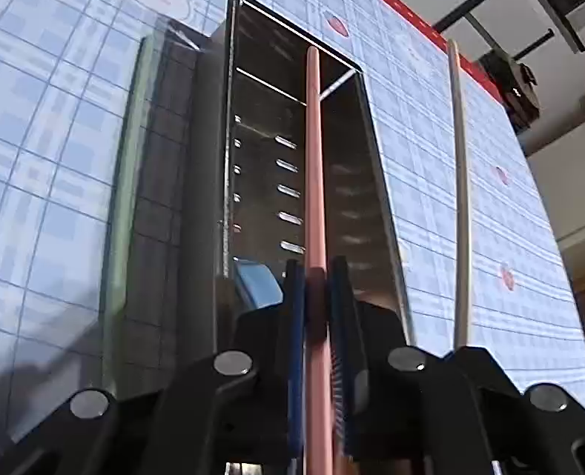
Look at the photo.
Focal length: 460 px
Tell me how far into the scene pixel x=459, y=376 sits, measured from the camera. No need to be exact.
About 8 cm

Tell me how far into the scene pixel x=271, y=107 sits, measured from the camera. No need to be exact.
About 25 cm

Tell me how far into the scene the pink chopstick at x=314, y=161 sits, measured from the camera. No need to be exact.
About 16 cm

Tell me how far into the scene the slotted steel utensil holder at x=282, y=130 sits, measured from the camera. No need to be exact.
About 25 cm

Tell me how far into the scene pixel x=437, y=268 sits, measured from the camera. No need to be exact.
About 30 cm

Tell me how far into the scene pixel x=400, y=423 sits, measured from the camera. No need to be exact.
About 7 cm

